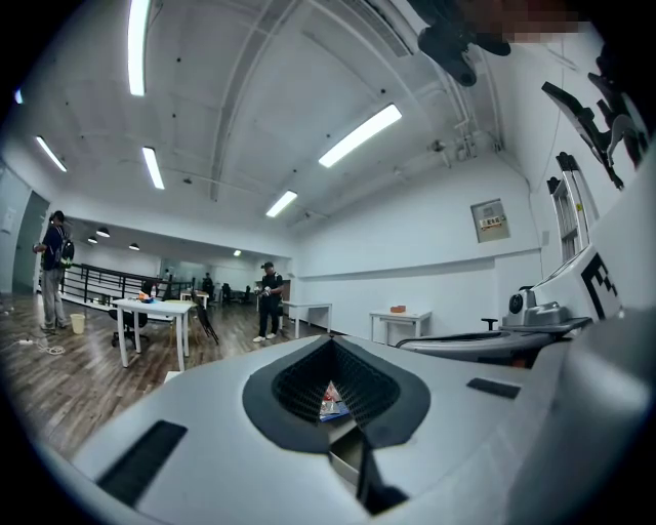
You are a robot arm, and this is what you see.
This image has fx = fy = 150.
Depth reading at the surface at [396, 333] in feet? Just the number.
8.1

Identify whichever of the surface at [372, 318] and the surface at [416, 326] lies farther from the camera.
surface at [372, 318]

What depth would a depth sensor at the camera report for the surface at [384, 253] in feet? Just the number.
9.3

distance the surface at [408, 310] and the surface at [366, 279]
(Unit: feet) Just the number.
3.4

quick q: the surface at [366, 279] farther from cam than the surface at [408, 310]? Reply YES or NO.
YES

